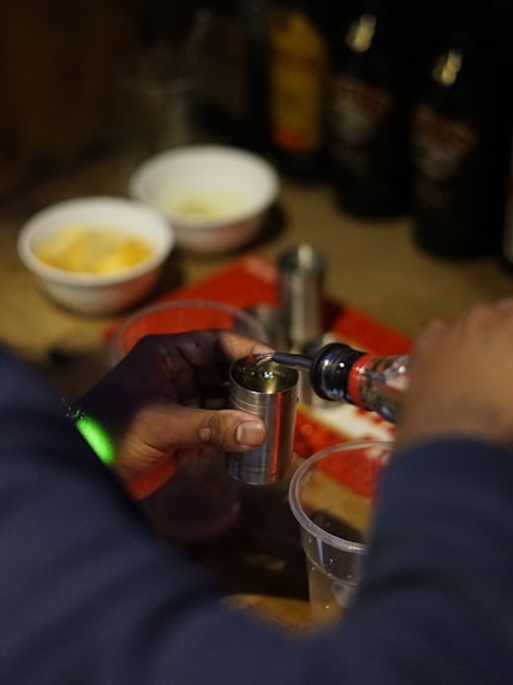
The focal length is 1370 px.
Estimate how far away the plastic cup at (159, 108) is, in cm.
153.7
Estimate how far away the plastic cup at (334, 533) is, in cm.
99.6
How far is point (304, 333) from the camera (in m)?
1.268
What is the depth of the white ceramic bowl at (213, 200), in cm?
148.0
